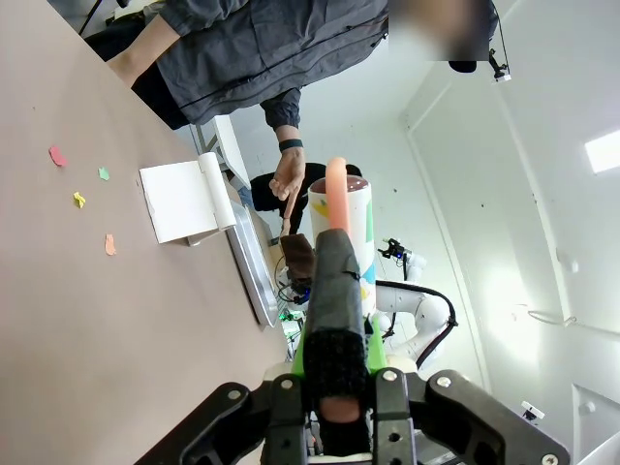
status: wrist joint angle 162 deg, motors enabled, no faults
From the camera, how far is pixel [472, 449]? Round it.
Looks like 0.08 m.
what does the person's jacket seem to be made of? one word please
fabric
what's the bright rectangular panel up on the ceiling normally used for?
it's used for lighting up the room.
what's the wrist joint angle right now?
162 deg
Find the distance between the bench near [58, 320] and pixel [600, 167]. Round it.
2.25 m
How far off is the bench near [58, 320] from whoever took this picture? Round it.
The depth is 0.19 m.
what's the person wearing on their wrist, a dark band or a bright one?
they're wearing a dark band.
